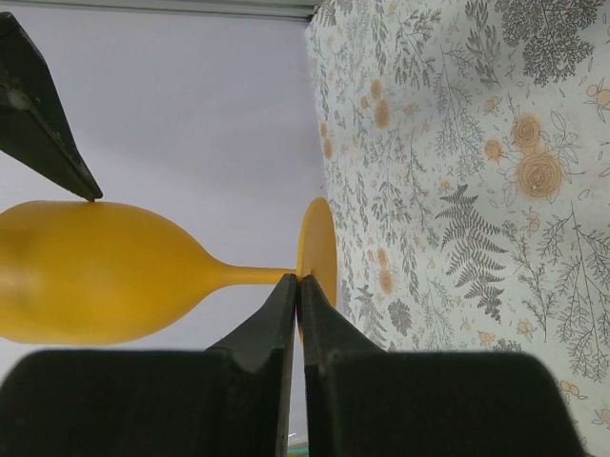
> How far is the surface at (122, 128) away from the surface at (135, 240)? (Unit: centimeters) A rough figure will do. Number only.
58
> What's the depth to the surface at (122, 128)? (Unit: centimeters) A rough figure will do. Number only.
66
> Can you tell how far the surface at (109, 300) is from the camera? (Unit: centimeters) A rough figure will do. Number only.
17
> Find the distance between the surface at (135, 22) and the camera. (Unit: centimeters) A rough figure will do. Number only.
67
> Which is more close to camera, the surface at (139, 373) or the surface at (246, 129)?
surface at (139, 373)
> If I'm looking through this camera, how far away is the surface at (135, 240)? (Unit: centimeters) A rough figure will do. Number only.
17
